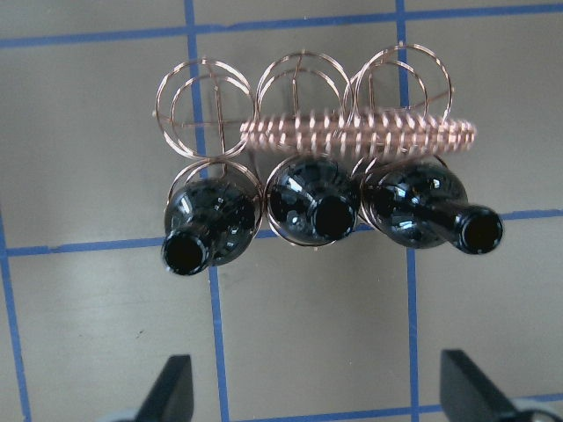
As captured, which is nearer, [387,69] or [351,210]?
[351,210]

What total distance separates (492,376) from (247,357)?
1.024ft

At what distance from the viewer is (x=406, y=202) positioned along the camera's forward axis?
315mm

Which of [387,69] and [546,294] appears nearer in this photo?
[387,69]

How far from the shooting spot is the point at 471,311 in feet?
1.66

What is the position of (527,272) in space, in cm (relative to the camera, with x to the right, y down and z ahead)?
(29.9, 8.0, 50.3)

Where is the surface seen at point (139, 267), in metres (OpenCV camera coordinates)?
(-0.176, 0.071, 0.487)

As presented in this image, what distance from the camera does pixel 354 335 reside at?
1.653 ft

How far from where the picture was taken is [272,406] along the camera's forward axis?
0.51m

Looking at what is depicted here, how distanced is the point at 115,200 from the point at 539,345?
0.56 m

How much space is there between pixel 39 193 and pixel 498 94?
0.55m

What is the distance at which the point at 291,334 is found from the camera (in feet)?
1.64

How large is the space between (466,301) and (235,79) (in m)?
0.39

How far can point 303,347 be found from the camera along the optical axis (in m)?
0.50

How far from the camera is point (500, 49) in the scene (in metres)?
0.47

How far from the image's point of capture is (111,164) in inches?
18.59

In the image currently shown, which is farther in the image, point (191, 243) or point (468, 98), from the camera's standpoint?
point (468, 98)

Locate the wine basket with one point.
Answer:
[352,134]
